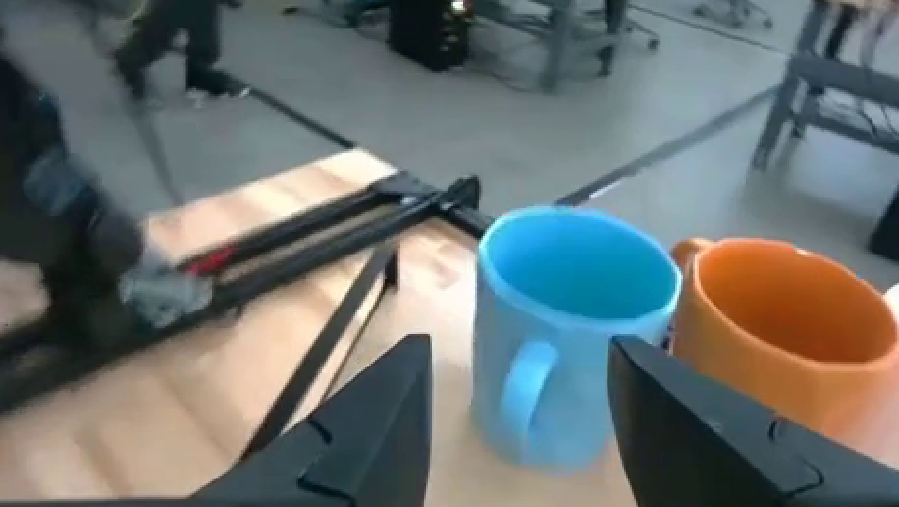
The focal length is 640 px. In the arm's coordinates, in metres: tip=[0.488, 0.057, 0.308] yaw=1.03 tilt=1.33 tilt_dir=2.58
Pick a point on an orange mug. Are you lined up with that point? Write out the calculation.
Orange mug: at (786, 327)
Spot straight below the gripper: below the picture
Gap right in the picture: about 0.148 m
Gap up in the picture: about 0.153 m
Picture right, in the arm's axes = (cos(yaw), sin(yaw)) = (cos(1.03), sin(1.03)) = (0.515, 0.857)
Picture up, in the arm's axes = (-sin(yaw), cos(yaw)) = (-0.857, 0.515)
Move = gap right * picture right + gap up * picture up = 0.148 * (0.515, 0.857) + 0.153 * (-0.857, 0.515) = (-0.055, 0.206) m
New position = tip + move = (0.488, 0.057) + (-0.055, 0.206) = (0.433, 0.263) m
Distance to move = sqrt((-0.055)^2 + 0.206^2) = 0.213 m
Lined up (within 0.02 m)? 0.213 >= 0.02, so no
